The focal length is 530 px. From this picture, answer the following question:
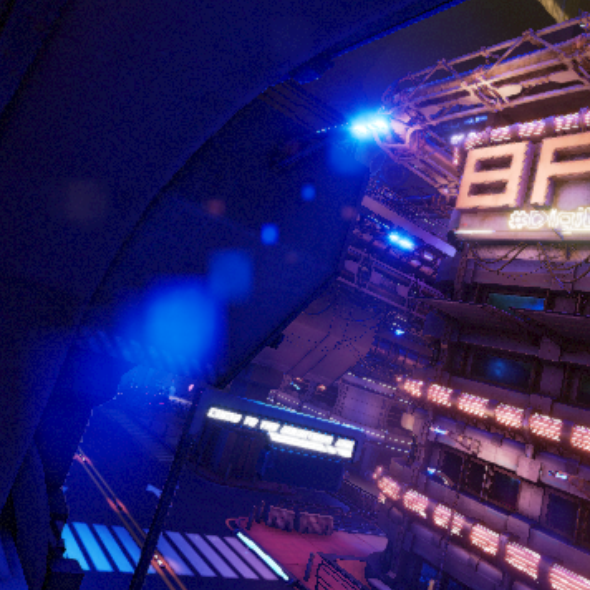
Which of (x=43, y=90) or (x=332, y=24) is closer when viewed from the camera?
(x=332, y=24)

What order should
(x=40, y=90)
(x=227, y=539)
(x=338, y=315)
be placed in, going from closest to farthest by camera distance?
(x=40, y=90) → (x=227, y=539) → (x=338, y=315)

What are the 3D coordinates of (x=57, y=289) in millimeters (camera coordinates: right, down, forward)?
(-4105, -160, 9230)

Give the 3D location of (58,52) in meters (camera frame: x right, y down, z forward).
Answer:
(-3.02, -3.11, 6.35)

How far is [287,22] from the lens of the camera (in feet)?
17.9

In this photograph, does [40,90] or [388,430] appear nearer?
[40,90]

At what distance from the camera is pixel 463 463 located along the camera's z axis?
24.8m

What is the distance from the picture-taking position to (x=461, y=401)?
24.6 metres

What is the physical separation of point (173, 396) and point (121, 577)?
4744 cm

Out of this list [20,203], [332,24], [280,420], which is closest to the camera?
[332,24]

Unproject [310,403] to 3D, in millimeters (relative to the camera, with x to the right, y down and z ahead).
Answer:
(1718, 11288, 60593)

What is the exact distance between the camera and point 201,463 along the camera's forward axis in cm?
3846

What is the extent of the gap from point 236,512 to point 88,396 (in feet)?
67.7

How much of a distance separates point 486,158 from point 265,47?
22.8 metres

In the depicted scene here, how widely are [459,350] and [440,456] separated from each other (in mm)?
4959

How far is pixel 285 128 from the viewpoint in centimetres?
1126

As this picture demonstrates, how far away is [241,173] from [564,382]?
17.6m

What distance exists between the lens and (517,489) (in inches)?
916

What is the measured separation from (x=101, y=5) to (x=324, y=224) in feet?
23.8

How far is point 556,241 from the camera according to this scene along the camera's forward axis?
23.0 metres

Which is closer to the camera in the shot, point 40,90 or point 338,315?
point 40,90

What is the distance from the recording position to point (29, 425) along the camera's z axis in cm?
928

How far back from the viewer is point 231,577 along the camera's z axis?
2312 cm
